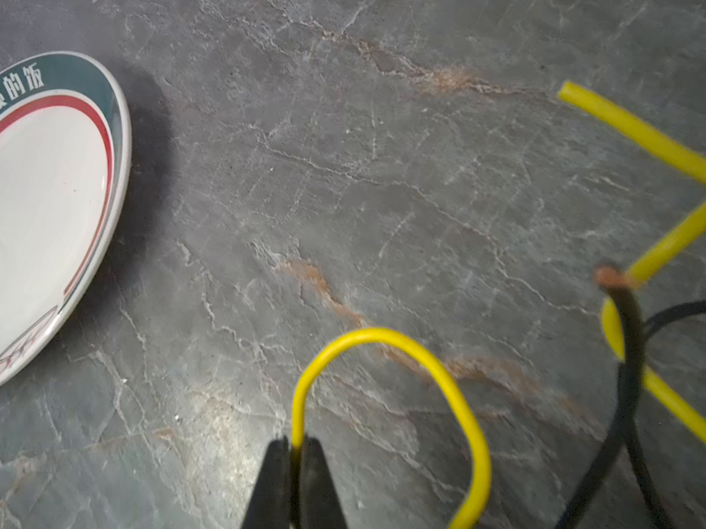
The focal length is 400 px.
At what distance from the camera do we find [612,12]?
16.9 centimetres

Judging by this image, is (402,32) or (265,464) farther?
(402,32)

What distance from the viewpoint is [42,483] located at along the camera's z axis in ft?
0.56

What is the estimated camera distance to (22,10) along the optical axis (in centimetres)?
29.0

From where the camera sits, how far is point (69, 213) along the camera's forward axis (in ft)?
0.67

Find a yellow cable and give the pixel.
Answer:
(392, 336)

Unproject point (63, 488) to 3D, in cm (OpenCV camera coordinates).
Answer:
(-13.1, 9.5, 16.8)

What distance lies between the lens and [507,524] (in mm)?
134

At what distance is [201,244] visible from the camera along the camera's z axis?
18.4cm

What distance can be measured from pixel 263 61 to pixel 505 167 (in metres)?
0.13

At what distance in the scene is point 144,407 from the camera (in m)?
0.17

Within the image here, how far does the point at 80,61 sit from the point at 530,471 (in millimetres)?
286

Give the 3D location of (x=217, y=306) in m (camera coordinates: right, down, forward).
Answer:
(-0.062, 0.018, 0.174)

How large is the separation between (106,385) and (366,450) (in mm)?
123

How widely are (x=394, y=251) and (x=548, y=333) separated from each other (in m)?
0.06

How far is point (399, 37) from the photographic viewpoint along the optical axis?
0.19m

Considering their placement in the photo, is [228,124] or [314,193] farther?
[228,124]

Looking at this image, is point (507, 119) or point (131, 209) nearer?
point (507, 119)
